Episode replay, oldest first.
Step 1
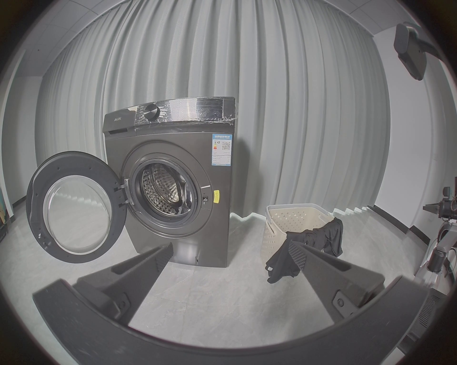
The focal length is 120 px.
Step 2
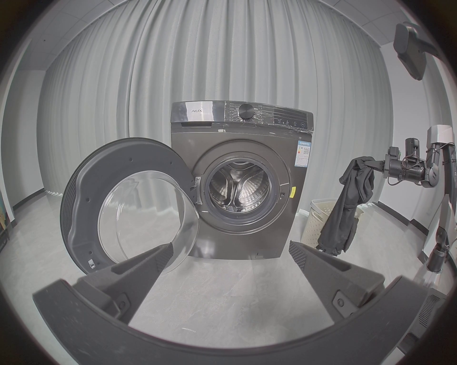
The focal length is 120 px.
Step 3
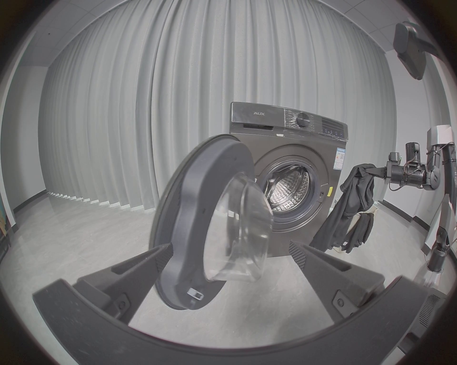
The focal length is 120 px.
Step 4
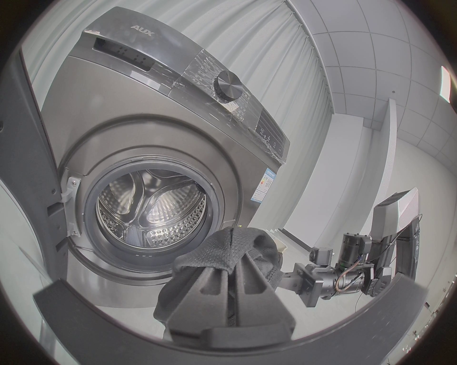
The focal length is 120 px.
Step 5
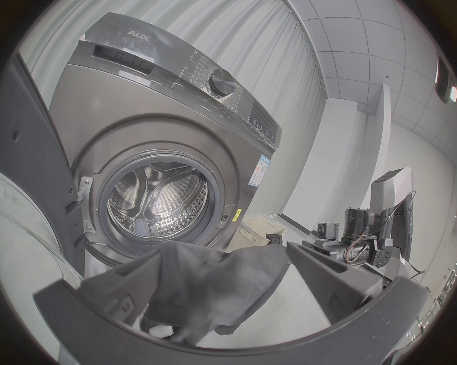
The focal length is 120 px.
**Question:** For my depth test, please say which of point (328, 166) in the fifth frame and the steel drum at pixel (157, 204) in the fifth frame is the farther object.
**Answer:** Farther: point (328, 166) in the fifth frame

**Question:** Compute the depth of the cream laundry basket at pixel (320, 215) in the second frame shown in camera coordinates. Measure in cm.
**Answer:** 61.9 cm.

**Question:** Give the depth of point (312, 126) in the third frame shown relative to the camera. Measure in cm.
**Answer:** The depth is 43.7 cm.

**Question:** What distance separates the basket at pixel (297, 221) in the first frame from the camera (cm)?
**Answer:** 73.3 cm.

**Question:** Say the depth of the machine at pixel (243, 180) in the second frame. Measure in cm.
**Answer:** It's roughly 81.6 cm from the lens.

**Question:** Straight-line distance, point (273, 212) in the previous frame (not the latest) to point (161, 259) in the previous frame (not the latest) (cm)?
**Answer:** Straight line: 169.6 cm.

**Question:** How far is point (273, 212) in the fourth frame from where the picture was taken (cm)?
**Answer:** Around 174.5 cm.

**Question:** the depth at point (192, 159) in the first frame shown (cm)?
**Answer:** Somewhere near 43.7 cm.

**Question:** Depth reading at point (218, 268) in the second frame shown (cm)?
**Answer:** The depth is 63.4 cm.

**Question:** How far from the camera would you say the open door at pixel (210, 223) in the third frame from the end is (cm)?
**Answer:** Its depth is about 19.5 cm.

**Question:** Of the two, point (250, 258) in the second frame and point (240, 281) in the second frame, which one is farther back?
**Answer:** Point (250, 258) in the second frame is deeper.

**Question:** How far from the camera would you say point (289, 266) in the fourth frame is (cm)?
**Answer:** Close to 117.9 cm.

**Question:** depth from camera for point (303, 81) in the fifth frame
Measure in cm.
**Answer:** Its depth is about 121.7 cm.

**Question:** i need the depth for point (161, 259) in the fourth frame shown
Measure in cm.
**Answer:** About 30.5 cm.

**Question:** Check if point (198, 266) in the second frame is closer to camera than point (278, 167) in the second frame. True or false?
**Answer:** false

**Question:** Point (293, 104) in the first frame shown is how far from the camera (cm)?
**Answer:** The camera is 85.3 cm from point (293, 104) in the first frame shown.

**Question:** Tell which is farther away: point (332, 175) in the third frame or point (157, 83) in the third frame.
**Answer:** It would be point (157, 83) in the third frame.

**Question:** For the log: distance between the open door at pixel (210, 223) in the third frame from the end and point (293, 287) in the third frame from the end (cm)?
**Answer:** Around 70.2 cm.

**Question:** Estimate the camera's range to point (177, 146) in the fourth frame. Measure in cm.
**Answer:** Point (177, 146) in the fourth frame sits about 21.2 cm away.

